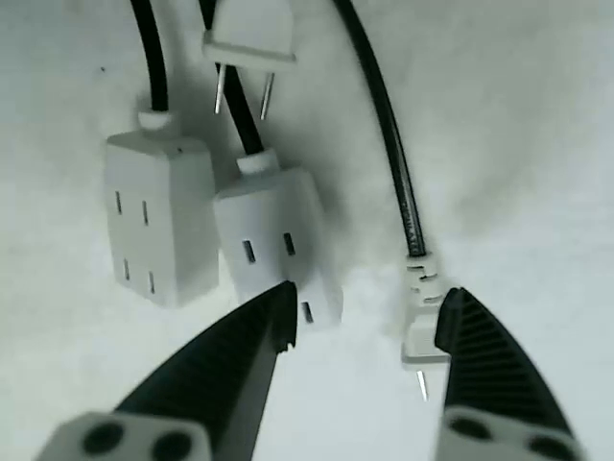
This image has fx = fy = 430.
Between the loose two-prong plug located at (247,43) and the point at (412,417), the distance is 0.162 m.
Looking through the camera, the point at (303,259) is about 0.133 m away.
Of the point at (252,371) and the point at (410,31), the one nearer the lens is the point at (252,371).
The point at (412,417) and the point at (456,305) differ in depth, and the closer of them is the point at (456,305).
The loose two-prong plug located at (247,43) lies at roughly 0.114 m from the camera.
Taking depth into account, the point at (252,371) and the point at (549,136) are 0.106 m apart.
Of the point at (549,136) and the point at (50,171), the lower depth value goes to the point at (549,136).
